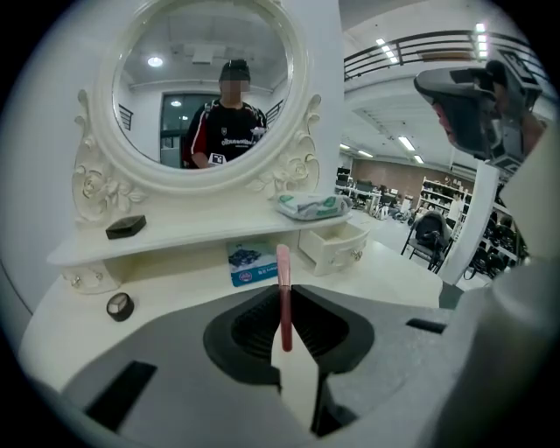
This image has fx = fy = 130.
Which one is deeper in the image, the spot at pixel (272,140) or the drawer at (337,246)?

The spot at pixel (272,140) is the more distant one.

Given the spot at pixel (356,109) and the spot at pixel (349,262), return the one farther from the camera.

The spot at pixel (356,109) is further away.

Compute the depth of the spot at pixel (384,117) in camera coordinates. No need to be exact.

Around 208 cm.

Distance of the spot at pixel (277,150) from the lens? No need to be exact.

The spot at pixel (277,150) sits about 29 cm away.

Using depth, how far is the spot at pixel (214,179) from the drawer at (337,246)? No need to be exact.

The distance is about 28 cm.

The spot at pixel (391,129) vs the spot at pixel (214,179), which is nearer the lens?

The spot at pixel (214,179) is nearer the lens.

